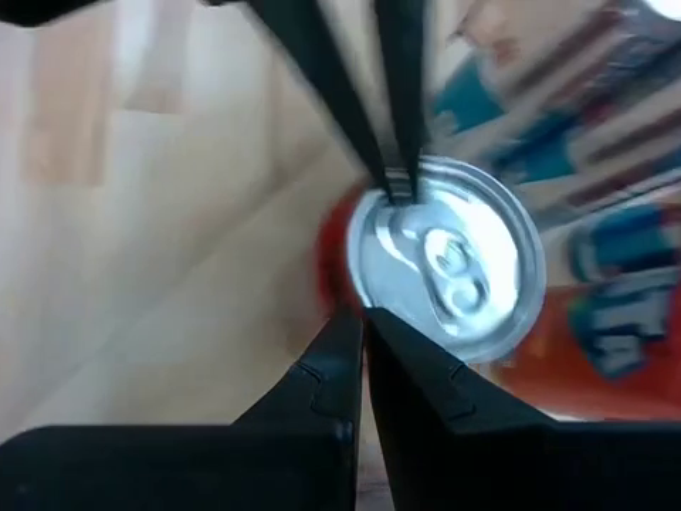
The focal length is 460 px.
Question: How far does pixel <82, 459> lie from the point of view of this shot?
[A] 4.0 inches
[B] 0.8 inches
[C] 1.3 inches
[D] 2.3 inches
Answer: [C]

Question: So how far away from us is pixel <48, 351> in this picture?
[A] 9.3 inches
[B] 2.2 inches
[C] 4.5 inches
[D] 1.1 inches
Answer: [A]

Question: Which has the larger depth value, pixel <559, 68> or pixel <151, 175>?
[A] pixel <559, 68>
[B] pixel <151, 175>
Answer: [B]

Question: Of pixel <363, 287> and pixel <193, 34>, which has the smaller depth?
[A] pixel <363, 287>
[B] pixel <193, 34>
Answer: [A]

